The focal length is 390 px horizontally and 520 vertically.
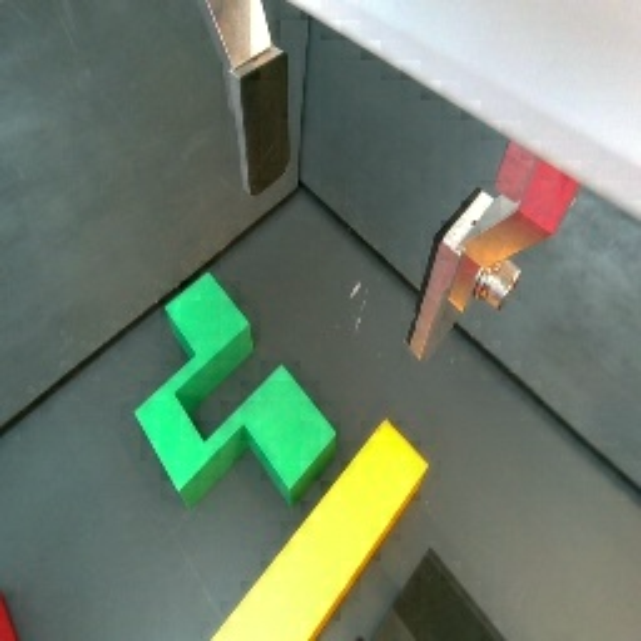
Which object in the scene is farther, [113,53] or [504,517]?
[113,53]

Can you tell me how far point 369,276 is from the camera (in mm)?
387

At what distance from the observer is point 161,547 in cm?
27.2

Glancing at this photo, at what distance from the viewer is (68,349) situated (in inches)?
12.83

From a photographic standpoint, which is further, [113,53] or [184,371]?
[113,53]

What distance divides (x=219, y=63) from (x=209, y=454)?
0.283 m

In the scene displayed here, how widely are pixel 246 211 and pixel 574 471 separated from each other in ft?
1.111

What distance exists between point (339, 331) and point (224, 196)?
0.510ft

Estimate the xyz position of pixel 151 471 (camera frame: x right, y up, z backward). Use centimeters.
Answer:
(-12.3, -8.5, -29.6)

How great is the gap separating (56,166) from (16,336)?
10.7cm

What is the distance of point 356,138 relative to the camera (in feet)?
1.276

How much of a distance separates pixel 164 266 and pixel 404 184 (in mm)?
231

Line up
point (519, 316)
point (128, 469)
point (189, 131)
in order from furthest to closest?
point (189, 131) > point (519, 316) > point (128, 469)

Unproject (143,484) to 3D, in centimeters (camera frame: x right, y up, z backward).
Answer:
(-12.7, -9.1, -29.2)

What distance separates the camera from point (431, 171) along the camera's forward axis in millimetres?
346

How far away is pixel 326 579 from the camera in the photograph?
0.229 metres

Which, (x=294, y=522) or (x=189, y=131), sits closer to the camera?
(x=294, y=522)

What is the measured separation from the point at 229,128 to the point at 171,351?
0.576 feet

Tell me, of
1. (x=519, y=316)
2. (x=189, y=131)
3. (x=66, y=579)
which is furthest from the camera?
(x=189, y=131)

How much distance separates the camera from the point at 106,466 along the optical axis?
298mm

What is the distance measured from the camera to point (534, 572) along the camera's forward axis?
265 mm

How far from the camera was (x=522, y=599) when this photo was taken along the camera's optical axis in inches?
10.14

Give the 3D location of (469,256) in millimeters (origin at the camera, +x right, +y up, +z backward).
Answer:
(43, 14, -107)
